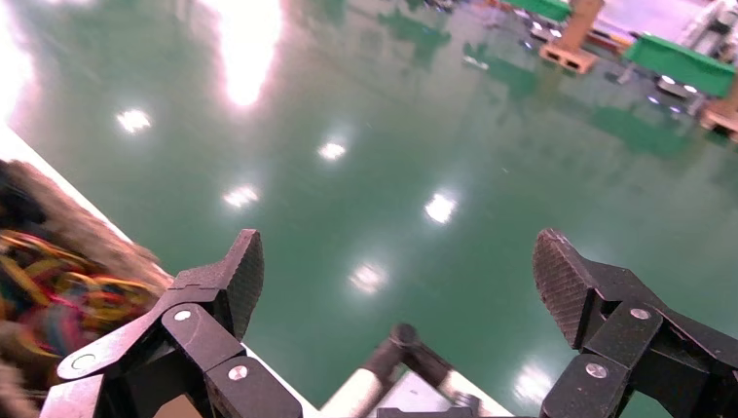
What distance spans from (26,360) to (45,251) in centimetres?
8.3

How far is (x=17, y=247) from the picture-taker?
0.319 m

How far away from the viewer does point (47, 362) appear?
287 millimetres

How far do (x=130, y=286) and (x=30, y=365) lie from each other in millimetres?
78

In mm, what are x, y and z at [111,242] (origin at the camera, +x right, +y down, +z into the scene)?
(-213, 27, 349)

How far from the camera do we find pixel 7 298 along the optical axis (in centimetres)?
29.8

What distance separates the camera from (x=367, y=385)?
1.412 ft

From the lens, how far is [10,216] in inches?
14.91

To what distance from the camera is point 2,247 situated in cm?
30.8

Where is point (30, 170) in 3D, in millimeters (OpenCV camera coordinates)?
(-312, -36, 389)

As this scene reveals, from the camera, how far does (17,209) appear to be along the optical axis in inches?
14.97

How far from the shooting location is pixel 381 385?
43.4 centimetres

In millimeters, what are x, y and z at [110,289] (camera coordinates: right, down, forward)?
(-194, 61, 316)

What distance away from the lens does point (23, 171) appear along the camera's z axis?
386 millimetres
